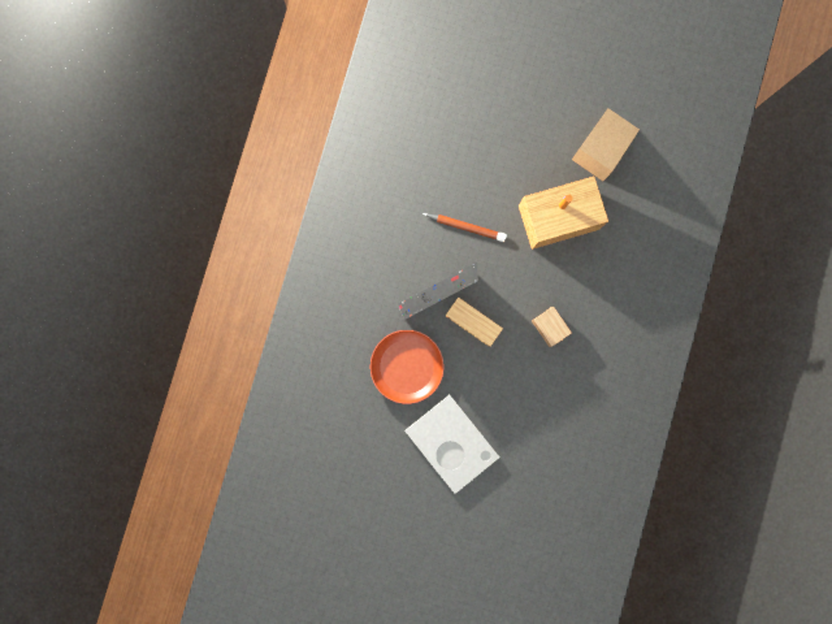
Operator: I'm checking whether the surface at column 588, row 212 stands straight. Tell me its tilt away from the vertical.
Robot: About 90 degrees
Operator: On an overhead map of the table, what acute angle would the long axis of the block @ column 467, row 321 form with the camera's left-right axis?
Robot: About 35 degrees
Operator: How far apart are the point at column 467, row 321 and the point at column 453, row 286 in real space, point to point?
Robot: About 5 centimetres
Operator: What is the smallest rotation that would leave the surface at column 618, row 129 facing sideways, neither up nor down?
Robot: About 57 degrees
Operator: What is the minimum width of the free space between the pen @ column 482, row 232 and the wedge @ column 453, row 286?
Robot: About 5 centimetres
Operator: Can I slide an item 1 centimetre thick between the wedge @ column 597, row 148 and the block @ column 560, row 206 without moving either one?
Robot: Yes
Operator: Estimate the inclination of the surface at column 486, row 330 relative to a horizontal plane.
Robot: About 1 degree
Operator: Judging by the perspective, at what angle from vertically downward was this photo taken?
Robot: About 4 degrees
